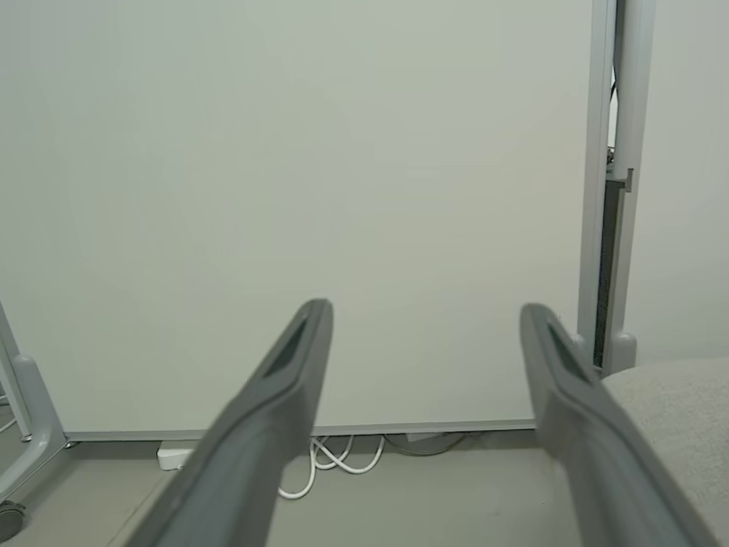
Let me know the depth of pixel (137,97). Report lengths in cm.
71.4 centimeters
depth of pixel (318,17)
Report lengths in cm.
63.6 centimeters
distance from camera to pixel (600,165)? Report lengths in cm.
63.4 centimeters
